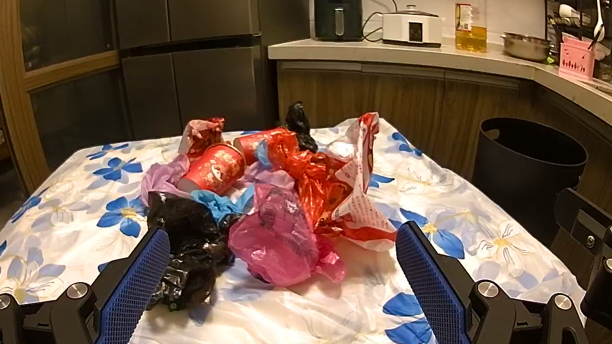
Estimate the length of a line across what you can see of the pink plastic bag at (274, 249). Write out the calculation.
Physical span ≈ 6.7 cm
Edges: (248, 269), (309, 224)
Span in the image = √((309 - 248)² + (269 - 224)²) = 76 px
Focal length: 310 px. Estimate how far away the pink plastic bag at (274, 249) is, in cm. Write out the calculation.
Depth = focal length · physical span / span in the image = 310 · 6.7 / 76 = 27.3 cm
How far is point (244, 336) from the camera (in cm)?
21.3
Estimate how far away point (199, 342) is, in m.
0.202
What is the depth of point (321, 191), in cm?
34.9
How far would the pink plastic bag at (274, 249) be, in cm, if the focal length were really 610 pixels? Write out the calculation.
Depth = focal length · physical span / span in the image = 610 · 6.7 / 76 = 53.8 cm
